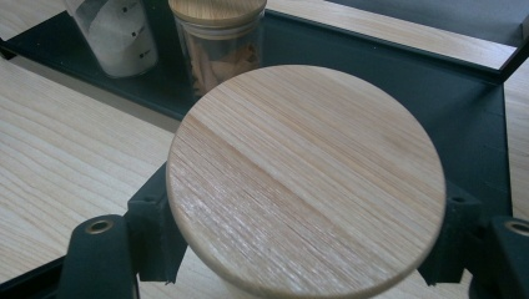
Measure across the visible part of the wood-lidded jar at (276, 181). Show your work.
Actual span ≈ 7.0 cm
Opposite edges: (167, 181), (444, 181)
Apparent span = 444 − 167 = 277 px
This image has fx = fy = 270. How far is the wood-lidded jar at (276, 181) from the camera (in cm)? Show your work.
Depth = focal length × actual span / apparent span = 270 × 7.0 / 277 = 6.8 cm
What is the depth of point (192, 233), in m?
0.060
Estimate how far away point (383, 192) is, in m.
0.067
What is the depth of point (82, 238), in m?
0.061
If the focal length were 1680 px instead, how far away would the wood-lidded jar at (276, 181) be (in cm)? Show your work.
Depth = focal length × actual span / apparent span = 1680 × 7.0 / 277 = 42.5 cm
